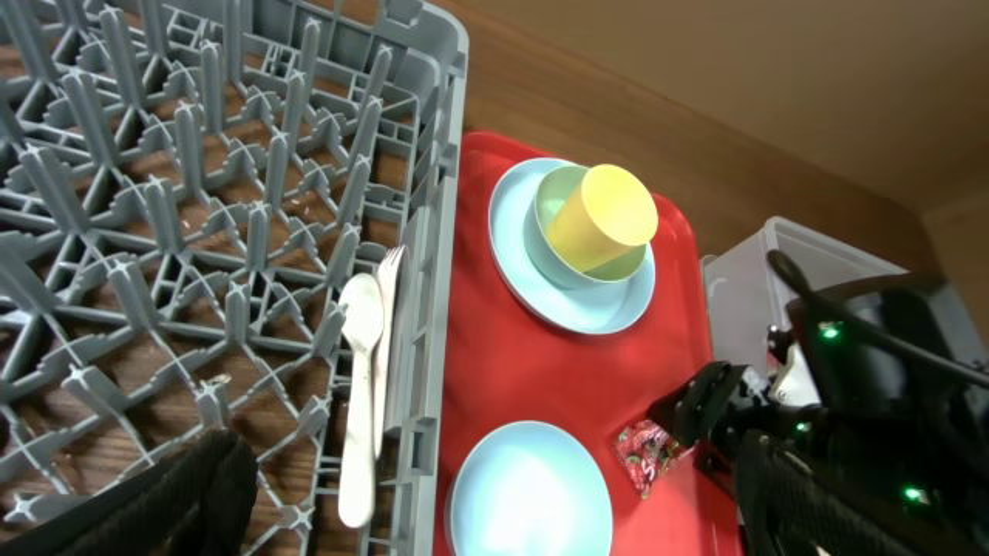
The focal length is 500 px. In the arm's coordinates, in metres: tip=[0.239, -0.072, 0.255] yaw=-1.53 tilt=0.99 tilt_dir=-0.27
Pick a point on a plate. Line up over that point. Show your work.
Plate: at (598, 309)
Spot straight below the gripper: (315, 503)
Gap right in the picture ≈ 0.229 m
Gap up in the picture ≈ 0.173 m
Picture right, in the arm's axes = (cos(yaw), sin(yaw)) = (cos(-1.53), sin(-1.53)) = (0.041, -0.999)
Picture up, in the arm's axes = (-sin(yaw), cos(yaw)) = (0.999, 0.041)
Move = gap right × picture right + gap up × picture up = 0.229 × (0.041, -0.999) + 0.173 × (0.999, 0.041) = (0.182, -0.222) m
Goal = tip + move = (0.239, -0.072) + (0.182, -0.222) = (0.421, -0.294) m
Distance to move = √(0.182² + (-0.222)²) = 0.287 m
Already lined up (within 0.02 m)? 0.287 ≥ 0.02, so no
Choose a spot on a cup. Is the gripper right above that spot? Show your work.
Cup: at (606, 221)
Spot straight below the gripper: (315, 503)
Gap right in the picture ≈ 0.180 m
Gap up in the picture ≈ 0.208 m
Picture right, in the arm's axes = (cos(yaw), sin(yaw)) = (cos(-1.53), sin(-1.53)) = (0.041, -0.999)
Picture up, in the arm's axes = (-sin(yaw), cos(yaw)) = (0.999, 0.041)
Move = gap right × picture right + gap up × picture up = 0.180 × (0.041, -0.999) + 0.208 × (0.999, 0.041) = (0.215, -0.171) m
Goal = tip + move = (0.239, -0.072) + (0.215, -0.171) = (0.454, -0.243) m
Distance to move = √(0.215² + (-0.171)²) = 0.275 m
Lined up (within 0.02 m)? 0.275 ≥ 0.02, so no
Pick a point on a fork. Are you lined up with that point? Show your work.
Fork: at (387, 275)
Spot straight below the gripper: (315, 503)
Gap right in the picture ≈ 0.023 m
Gap up in the picture ≈ 0.149 m
Picture right, in the arm's axes = (cos(yaw), sin(yaw)) = (cos(-1.53), sin(-1.53)) = (0.041, -0.999)
Picture up, in the arm's axes = (-sin(yaw), cos(yaw)) = (0.999, 0.041)
Move = gap right × picture right + gap up × picture up = 0.023 × (0.041, -0.999) + 0.149 × (0.999, 0.041) = (0.150, -0.017) m
Goal = tip + move = (0.239, -0.072) + (0.150, -0.017) = (0.389, -0.089) m
Distance to move = √(0.150² + (-0.017)²) = 0.151 m
Lined up (within 0.02 m)? 0.151 ≥ 0.02, so no
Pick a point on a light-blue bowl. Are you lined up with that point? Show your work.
Light-blue bowl: at (530, 502)
Spot straight below the gripper: (315, 503)
Gap right in the picture ≈ 0.149 m
Gap up in the picture ≈ 0.005 m
Picture right, in the arm's axes = (cos(yaw), sin(yaw)) = (cos(-1.53), sin(-1.53)) = (0.041, -0.999)
Picture up, in the arm's axes = (-sin(yaw), cos(yaw)) = (0.999, 0.041)
Move = gap right × picture right + gap up × picture up = 0.149 × (0.041, -0.999) + 0.005 × (0.999, 0.041) = (0.011, -0.149) m
Goal = tip + move = (0.239, -0.072) + (0.011, -0.149) = (0.250, -0.221) m
Distance to move = √(0.011² + (-0.149)²) = 0.149 m
Lined up (within 0.02 m)? 0.149 ≥ 0.02, so no
